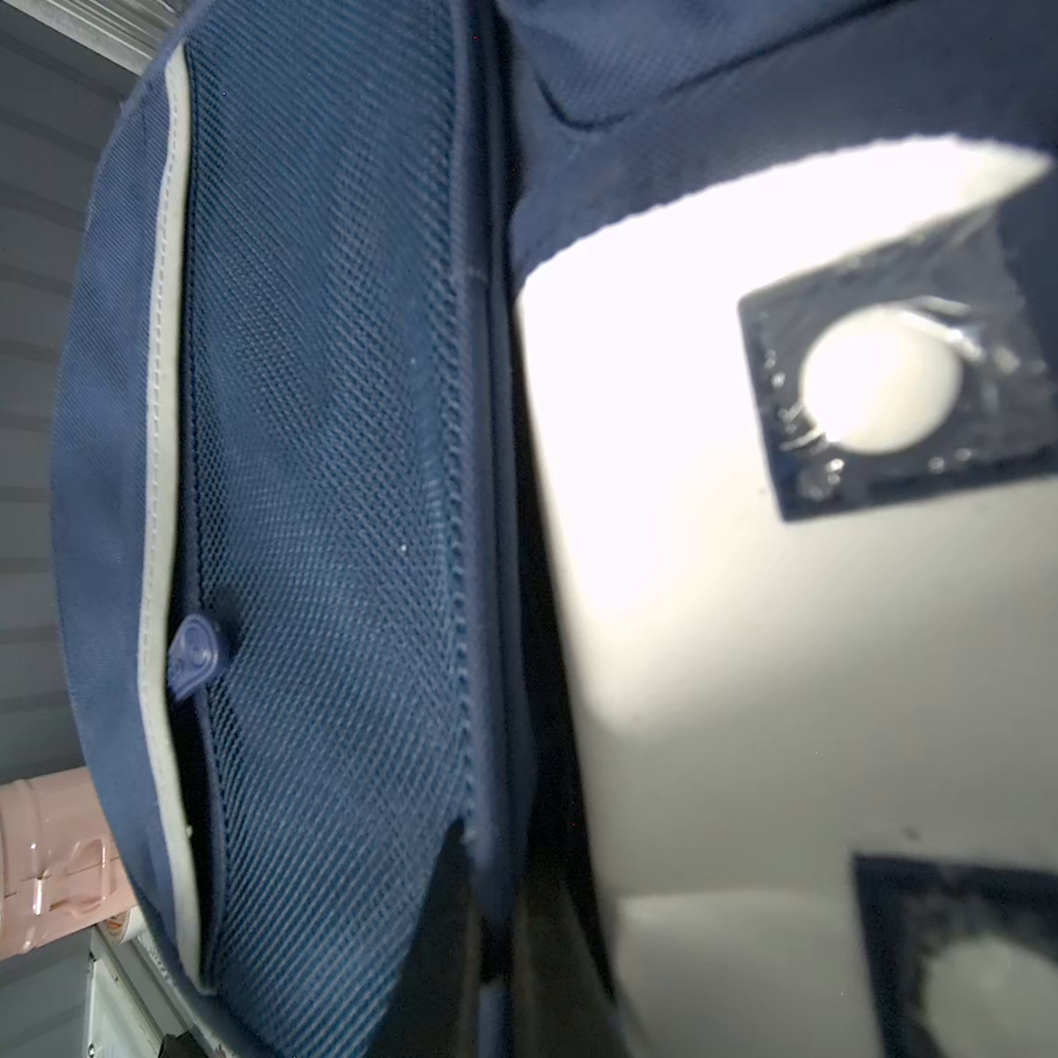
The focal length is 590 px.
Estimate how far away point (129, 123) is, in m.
0.158
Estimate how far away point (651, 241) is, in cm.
7.1
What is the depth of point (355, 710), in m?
0.100
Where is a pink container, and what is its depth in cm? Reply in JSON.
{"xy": [63, 887], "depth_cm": 34.6}
